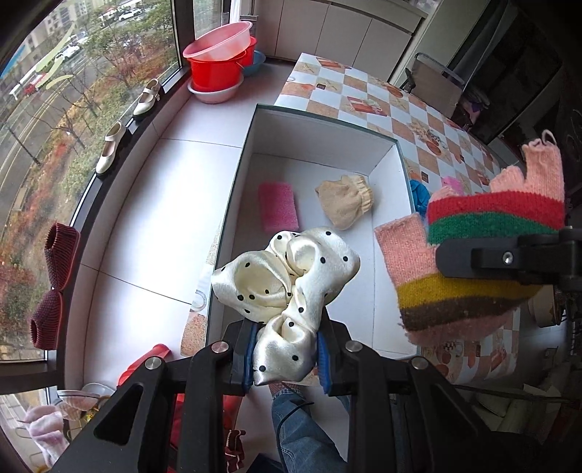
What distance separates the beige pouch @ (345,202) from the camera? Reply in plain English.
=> The beige pouch @ (345,202) sits about 28.8 centimetres away.
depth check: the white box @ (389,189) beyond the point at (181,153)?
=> No.
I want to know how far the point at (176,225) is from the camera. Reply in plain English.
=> It's 83.9 centimetres away.
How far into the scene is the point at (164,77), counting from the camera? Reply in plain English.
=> The camera is 85.7 centimetres from the point at (164,77).
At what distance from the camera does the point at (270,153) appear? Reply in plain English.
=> Its depth is about 32.8 centimetres.
